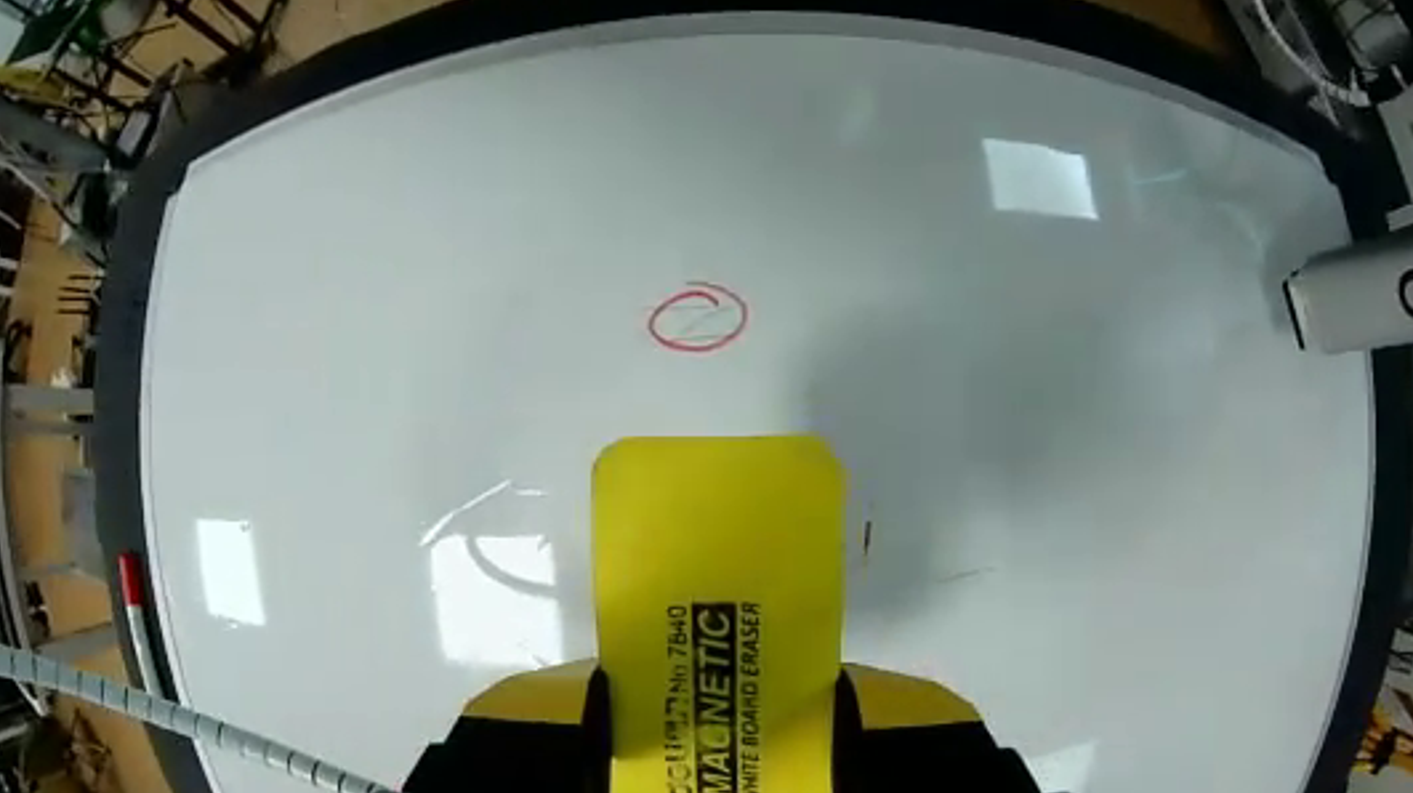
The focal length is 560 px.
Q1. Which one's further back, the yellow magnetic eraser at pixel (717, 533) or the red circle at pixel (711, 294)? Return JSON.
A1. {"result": "red circle"}

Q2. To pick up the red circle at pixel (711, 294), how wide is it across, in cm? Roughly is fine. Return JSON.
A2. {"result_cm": 3}

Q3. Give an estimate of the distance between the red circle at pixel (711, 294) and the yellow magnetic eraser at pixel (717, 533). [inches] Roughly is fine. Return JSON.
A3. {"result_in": 5}

